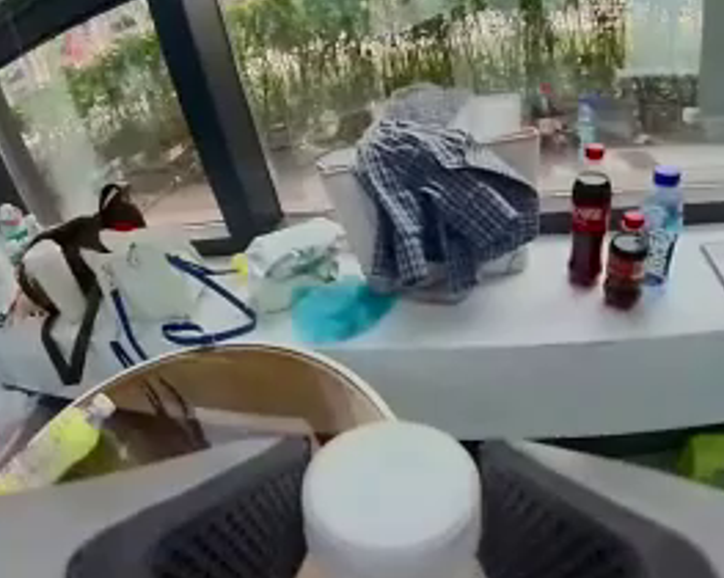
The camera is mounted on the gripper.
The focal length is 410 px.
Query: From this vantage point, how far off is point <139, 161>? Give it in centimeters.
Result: 99.2 cm
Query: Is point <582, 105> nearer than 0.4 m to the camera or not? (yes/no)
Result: No
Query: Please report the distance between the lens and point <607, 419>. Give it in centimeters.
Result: 64.0 cm
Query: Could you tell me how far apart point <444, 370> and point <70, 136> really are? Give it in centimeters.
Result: 115.3 cm
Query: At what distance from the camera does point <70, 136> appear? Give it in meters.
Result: 0.992 m
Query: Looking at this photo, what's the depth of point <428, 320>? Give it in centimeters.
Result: 66.4 cm
